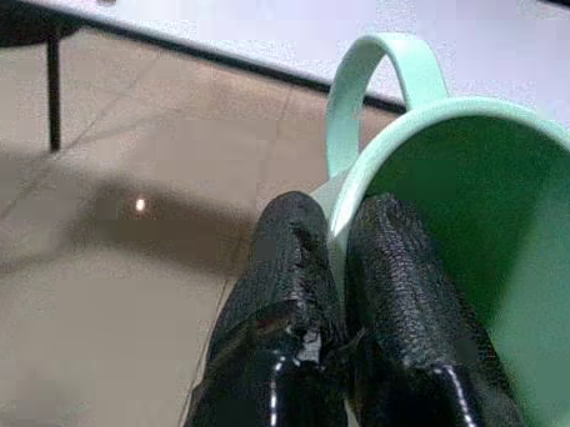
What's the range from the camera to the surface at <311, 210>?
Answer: 8.7cm.
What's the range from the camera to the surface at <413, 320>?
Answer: 6.2cm.
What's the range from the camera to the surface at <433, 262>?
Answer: 7.0cm.
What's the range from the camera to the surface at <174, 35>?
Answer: 45.2cm.
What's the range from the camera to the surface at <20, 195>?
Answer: 115.3cm.
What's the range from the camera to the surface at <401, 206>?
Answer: 8.1cm.
